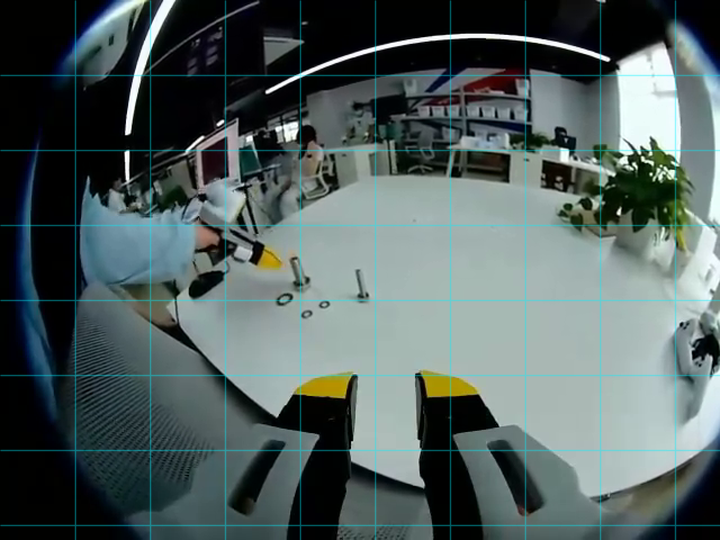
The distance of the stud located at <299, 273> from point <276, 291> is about 7.4 centimetres.
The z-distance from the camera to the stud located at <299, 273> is 43.8 centimetres.
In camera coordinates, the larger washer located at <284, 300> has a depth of 43.0 centimetres.
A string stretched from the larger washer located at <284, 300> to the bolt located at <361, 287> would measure 15.9 centimetres.
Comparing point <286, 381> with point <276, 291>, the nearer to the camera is point <286, 381>.
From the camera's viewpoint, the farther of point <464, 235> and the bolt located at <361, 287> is point <464, 235>.
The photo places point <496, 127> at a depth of 433.3 centimetres.
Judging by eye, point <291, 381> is 27.7 centimetres from the camera.
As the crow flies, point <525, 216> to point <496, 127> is 539.7 centimetres.
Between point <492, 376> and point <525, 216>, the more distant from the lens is point <525, 216>.
